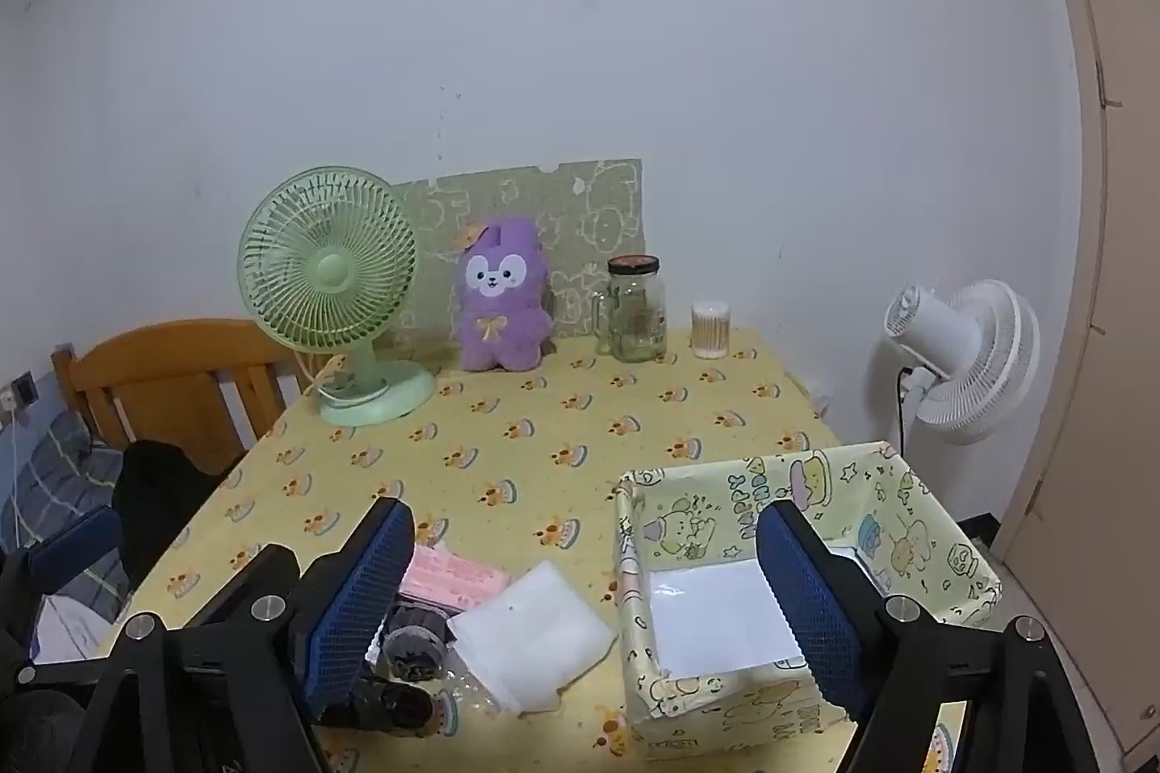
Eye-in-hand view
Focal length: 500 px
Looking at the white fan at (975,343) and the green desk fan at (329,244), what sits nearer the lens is the green desk fan.
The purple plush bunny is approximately 12.2 cm in width.
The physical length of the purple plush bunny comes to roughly 22.6 cm.
